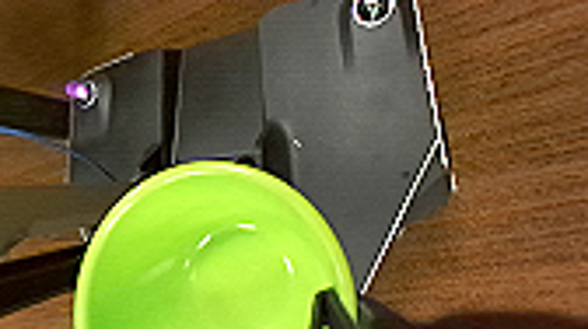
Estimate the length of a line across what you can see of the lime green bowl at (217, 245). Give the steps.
True size: about 10.6 cm
Opposite edges: (89, 245), (341, 245)
Apparent size = 341 - 89 = 252 px
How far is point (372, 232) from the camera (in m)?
0.388
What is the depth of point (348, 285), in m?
0.122
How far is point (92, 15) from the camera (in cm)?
82.3
